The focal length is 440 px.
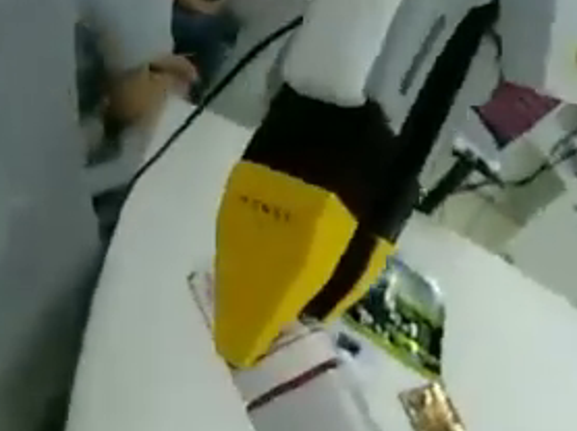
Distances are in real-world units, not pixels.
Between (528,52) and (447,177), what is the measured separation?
71.0 cm

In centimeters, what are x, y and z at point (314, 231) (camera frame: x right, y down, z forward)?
(0.5, 0.3, 9.3)

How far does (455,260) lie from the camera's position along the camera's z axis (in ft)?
1.983

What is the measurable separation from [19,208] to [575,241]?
9.584ft

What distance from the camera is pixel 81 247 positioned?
0.908 feet

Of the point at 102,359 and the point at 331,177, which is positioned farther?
the point at 102,359

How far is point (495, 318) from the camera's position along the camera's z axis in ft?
1.801

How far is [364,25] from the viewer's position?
0.089 metres

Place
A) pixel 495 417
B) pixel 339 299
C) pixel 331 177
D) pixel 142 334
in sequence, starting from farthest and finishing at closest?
pixel 495 417
pixel 142 334
pixel 339 299
pixel 331 177

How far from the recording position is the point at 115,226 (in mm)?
335

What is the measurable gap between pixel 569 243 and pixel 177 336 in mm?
2820

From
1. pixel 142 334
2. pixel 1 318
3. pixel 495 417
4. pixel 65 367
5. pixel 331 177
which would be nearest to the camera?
pixel 331 177

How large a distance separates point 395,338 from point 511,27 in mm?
333

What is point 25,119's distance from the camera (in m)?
0.188

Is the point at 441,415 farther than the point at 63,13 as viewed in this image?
Yes

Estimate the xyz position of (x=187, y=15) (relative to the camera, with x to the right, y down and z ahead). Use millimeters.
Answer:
(-374, -728, 1438)

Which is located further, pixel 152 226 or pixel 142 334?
pixel 152 226

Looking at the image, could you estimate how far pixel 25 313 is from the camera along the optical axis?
0.212m

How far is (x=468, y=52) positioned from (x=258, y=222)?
3.69 inches

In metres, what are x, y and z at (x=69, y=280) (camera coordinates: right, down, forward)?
(-0.143, 0.034, 0.259)

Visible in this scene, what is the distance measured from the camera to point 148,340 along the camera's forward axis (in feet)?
0.886

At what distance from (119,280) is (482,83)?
25.6cm

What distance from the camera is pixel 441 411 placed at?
0.356 m
